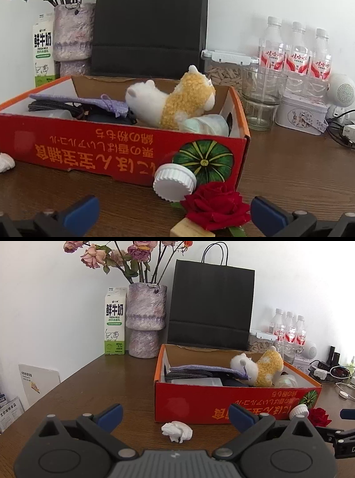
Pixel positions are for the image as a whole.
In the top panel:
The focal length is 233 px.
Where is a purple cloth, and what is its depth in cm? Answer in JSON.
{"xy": [81, 101], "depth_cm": 28.7}
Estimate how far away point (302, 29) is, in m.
0.431
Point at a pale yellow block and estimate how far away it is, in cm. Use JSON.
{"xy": [193, 236], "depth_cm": 17.4}
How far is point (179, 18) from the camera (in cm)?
42.1
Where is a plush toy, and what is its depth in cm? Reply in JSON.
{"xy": [172, 103], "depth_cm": 32.7}
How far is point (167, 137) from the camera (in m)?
0.213
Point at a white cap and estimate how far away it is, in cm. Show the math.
Location: (174, 182)
Edge pixels: (154, 175), (193, 190)
Size in pixels = sqrt((193 - 154)^2 + (190 - 175)^2) = 42 px
True size: about 3.9 cm
Depth = focal length * true size / size in pixels = 233 * 3.9 / 42 = 21.6 cm
